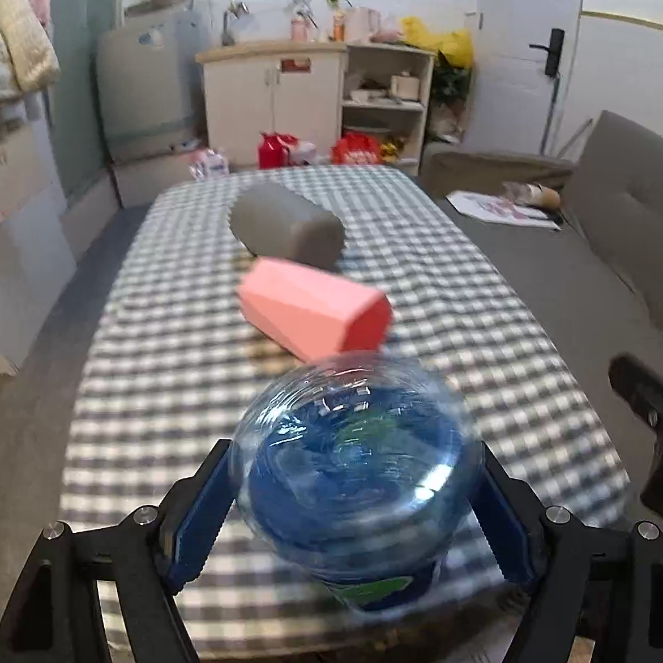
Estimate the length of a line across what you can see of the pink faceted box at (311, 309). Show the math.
Real span ~ 5.5 cm
Opposite edges: (296, 355), (325, 272)
Apparent span = sqrt((325 - 296)**2 + (355 - 272)**2) = 88 px
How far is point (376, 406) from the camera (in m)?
0.095
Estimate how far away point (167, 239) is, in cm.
35.2
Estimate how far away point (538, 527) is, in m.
0.066
